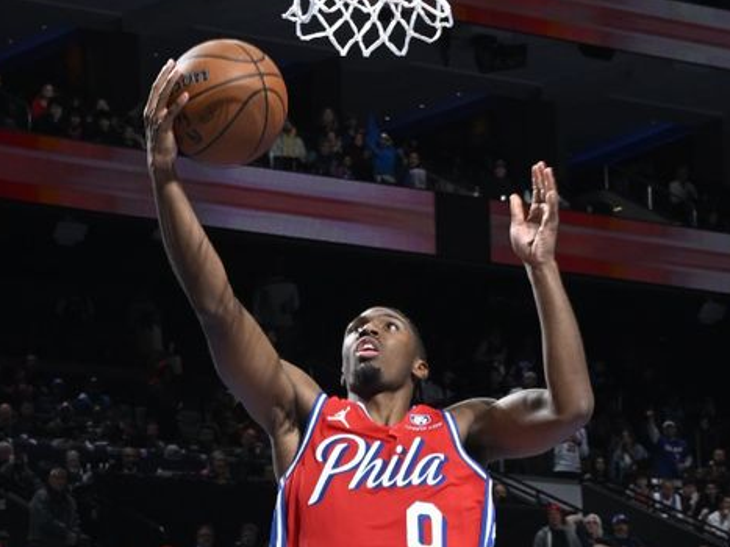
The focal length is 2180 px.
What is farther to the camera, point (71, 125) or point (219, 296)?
point (71, 125)

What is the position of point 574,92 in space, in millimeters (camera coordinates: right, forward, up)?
(2806, 29247, 2418)

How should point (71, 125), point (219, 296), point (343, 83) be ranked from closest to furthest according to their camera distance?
point (219, 296), point (71, 125), point (343, 83)

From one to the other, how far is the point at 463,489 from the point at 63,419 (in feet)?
47.5

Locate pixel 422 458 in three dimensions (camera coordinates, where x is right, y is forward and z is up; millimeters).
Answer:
(144, 5453, -463)

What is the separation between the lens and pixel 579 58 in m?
27.9

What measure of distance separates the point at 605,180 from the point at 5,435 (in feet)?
39.7

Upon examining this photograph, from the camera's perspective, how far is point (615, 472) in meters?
23.2

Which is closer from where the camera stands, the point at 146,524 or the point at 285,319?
the point at 146,524

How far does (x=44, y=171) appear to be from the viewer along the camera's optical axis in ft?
74.5

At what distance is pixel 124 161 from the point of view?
2309cm

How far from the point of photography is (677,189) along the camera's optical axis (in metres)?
28.1

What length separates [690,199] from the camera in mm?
27919

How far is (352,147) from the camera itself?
2510 cm

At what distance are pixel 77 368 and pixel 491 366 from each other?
16.7 ft

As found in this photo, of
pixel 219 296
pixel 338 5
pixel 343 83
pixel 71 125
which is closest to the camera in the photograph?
pixel 219 296

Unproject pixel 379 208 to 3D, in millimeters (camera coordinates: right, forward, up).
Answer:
(159, 24627, 732)

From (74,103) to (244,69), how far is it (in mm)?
18310

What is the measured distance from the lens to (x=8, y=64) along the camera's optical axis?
27385mm

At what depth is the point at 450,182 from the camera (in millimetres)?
25771

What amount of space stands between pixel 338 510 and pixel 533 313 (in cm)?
2274

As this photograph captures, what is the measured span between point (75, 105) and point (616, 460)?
6.98m

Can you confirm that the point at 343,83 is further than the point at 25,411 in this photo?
Yes
